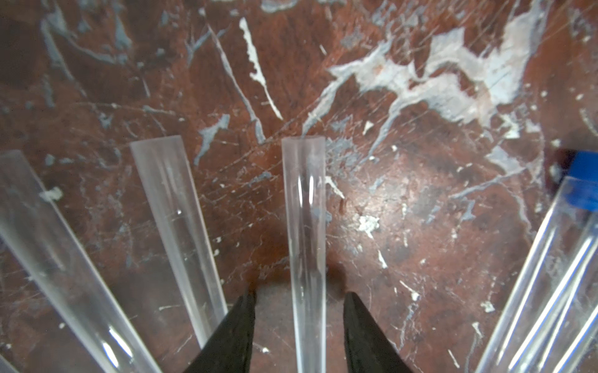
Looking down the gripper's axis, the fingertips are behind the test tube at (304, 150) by 1.6 centimetres.
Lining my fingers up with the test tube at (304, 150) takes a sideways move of 0.2 centimetres to the right.
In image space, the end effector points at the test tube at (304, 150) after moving up.
